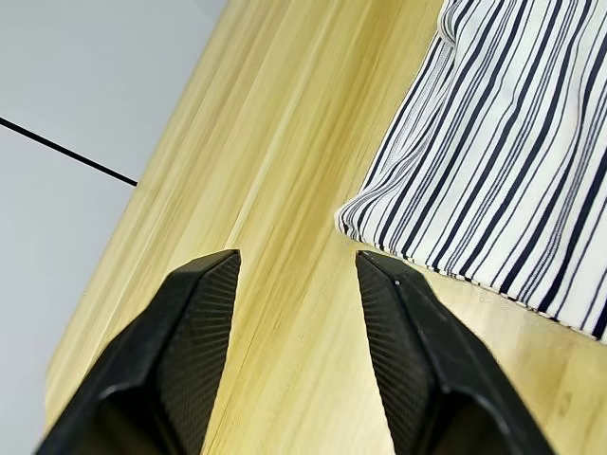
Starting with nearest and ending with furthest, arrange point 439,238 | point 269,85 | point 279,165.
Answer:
point 439,238 → point 279,165 → point 269,85

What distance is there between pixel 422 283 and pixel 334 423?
0.144 m

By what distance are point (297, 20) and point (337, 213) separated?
35.3cm

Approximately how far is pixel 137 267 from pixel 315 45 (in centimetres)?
44.0

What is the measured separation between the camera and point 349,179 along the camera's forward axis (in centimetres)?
24.2

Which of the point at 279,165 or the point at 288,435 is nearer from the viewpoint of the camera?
the point at 288,435

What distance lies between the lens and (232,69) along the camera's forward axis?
1.731 feet

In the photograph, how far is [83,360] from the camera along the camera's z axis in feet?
1.658

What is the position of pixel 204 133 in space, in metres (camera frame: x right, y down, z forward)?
(-0.181, -0.197, 0.514)

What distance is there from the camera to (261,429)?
207mm

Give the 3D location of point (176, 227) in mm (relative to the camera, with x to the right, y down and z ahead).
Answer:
(-199, -24, 444)

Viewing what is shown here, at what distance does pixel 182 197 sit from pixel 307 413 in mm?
400

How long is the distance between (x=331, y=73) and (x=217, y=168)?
0.670 ft

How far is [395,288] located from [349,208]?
0.156 meters

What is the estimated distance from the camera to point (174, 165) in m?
0.571

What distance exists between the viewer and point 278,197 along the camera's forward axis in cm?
29.8

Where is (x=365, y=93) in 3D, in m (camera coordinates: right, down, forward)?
(0.057, -0.141, 0.271)

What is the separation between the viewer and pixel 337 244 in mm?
224

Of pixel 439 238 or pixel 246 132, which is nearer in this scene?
pixel 439 238

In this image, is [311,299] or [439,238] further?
[311,299]

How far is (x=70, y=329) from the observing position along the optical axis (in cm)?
66.6

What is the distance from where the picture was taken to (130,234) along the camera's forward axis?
617mm

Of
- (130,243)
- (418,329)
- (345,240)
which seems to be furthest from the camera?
(130,243)
